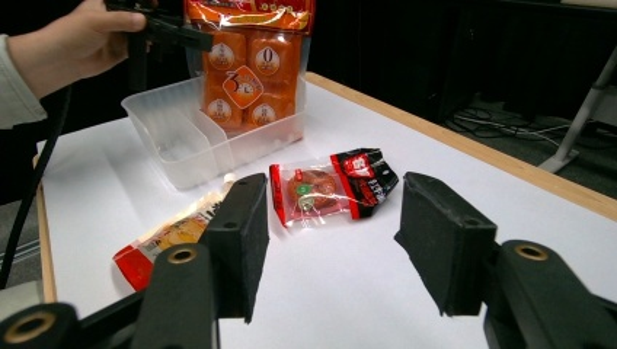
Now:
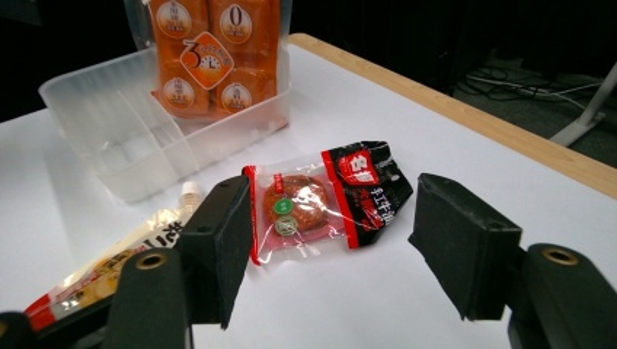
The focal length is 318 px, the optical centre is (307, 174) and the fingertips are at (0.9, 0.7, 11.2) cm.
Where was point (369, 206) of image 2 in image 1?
[367, 191]
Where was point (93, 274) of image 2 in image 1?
[164, 231]
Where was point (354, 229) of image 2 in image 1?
[356, 206]
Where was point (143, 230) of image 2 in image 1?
[195, 207]
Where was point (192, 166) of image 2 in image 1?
[229, 164]
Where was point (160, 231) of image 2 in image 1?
[209, 208]
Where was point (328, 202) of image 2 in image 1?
[336, 188]
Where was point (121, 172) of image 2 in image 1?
[179, 164]
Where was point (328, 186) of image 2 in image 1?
[335, 178]
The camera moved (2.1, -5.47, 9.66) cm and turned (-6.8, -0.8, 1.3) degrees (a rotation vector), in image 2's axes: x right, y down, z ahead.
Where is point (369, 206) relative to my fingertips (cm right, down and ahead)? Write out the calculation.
In image 1: (367, 191)
Lens distortion: small
Without the rotation = (367, 191) rotated by (6.8, 0.8, -1.3) degrees = (372, 152)
Shift in y = 152 - 206 = -54 px
Pixels from centre = 152 - 174 = -22 px
Depth = (focal length · move down - pixels from centre · move ahead) / shift = (318 · (-5.47) - (-22) · 9.66) / (-54) = (-1739.46 - (-212.52)) / (-54) = -1526.94 / (-54) = 28.3 cm
Right of the camera = (x - centre x) · depth / focal length = (369 - 307) · 28.3 / 318 = 5.5 cm
Down from the camera = (y - centre y) · depth / focal length = (206 - 174) · 28.3 / 318 = 2.8 cm
Offset = (right, down, depth) - fingertips = (5.5, 2.8, 28.3) - (0.9, 0.7, 11.2) = (4.6, 2.1, 17.1) cm
Between the fingers? no
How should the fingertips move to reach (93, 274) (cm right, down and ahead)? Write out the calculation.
In image 1: (164, 231)
Lens distortion: small
Without the rotation = (164, 231) rotated by (6.8, 0.8, -1.3) degrees = (172, 196)
Shift in x = 172 - 93 = 79 px
Pixels from centre = 172 - 307 = -135 px
Depth = (focal length · move right - pixels from centre · move ahead) / shift = (318 · 2.1 - (-135) · 9.66) / 79 = (667.8 - (-1304.1)) / 79 = 1971.9 / 79 = 25.0 cm
Right of the camera ≈ -17.1 cm
Down from the camera ≈ 7.9 cm
Offset = (right, down, depth) - fingertips = (-17.1, 7.9, 25.0) - (0.9, 0.7, 11.2) = (-18.0, 7.2, 13.8) cm
Between the fingers? no
